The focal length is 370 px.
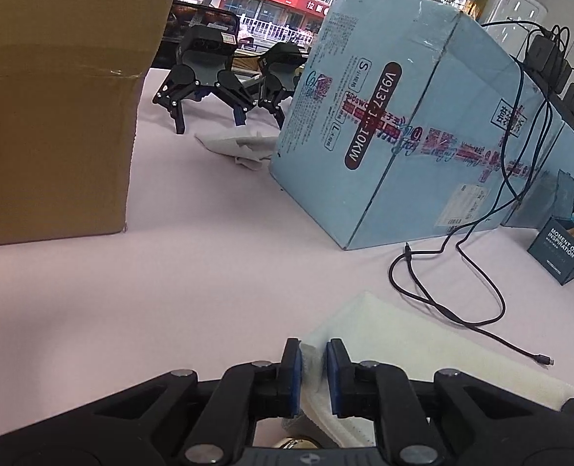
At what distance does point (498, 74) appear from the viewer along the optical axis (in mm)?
344

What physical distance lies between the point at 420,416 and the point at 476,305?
0.392m

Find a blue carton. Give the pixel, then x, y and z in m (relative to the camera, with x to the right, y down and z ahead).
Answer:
(412, 137), at (0.119, -0.094, 0.330)

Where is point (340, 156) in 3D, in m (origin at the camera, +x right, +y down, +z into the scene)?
(0.056, -0.081, 0.380)

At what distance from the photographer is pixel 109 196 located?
269 millimetres

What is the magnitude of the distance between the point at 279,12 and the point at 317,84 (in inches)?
146.24

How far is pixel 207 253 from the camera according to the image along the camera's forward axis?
32.0 centimetres

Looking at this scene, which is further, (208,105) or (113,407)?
(208,105)

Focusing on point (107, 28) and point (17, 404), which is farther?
point (107, 28)

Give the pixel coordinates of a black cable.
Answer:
(451, 303)

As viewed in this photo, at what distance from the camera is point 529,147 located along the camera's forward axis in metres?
0.517

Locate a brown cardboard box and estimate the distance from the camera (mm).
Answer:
[26, 103], 183 mm

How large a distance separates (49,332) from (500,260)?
0.626 m

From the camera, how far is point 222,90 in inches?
22.56

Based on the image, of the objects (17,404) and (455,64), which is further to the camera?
(455,64)

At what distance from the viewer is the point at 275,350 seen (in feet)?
0.835

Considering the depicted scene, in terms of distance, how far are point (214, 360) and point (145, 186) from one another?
0.222m

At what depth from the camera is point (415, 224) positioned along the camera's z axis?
17.76 inches

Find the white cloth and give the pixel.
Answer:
(412, 347)

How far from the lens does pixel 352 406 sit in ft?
0.312

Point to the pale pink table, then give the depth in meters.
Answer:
(192,284), 0.284 meters

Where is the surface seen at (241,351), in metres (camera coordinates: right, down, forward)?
(-0.032, 0.082, 0.245)
